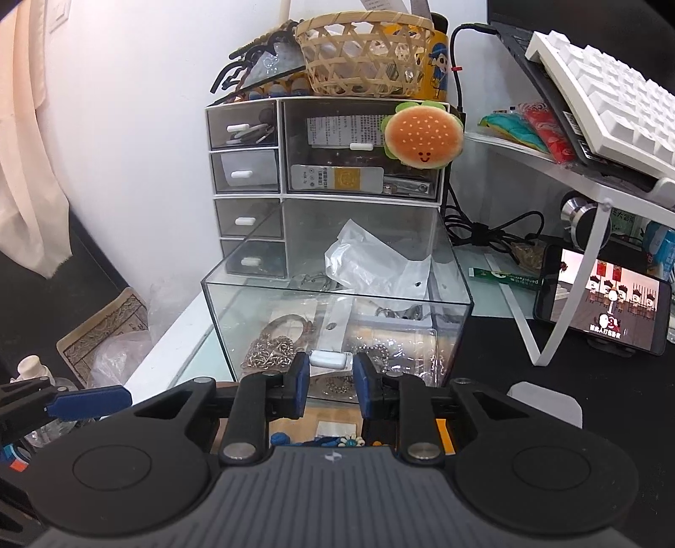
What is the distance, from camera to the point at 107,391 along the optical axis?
14.9cm

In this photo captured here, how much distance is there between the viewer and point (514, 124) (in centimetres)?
25.8

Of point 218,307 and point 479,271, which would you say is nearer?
point 218,307

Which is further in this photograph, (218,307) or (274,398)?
(218,307)

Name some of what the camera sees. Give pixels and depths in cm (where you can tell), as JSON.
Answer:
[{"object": "phone", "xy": [603, 304]}, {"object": "clear plastic bag", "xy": [371, 261]}, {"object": "wicker basket", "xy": [363, 51], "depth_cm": 18.3}, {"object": "hamburger plush", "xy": [422, 135], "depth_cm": 21.2}, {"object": "white keyboard", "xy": [608, 84]}, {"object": "clear drawer", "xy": [338, 304]}]

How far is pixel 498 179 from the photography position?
384 millimetres

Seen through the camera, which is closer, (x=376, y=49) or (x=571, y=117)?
(x=571, y=117)

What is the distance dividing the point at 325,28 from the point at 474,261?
310 mm

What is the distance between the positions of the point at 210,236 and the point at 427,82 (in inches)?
16.34

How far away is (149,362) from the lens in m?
0.226

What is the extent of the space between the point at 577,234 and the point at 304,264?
253 millimetres

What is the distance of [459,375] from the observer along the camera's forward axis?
21.5 cm

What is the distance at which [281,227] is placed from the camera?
306mm

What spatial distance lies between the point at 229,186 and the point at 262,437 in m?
0.280

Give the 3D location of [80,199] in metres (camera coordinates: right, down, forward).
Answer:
(-0.574, -0.193, 0.521)

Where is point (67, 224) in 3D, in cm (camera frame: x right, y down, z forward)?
(-60.5, -13.7, 51.1)

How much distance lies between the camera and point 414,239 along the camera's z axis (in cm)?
29.2

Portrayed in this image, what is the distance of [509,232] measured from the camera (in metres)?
0.399
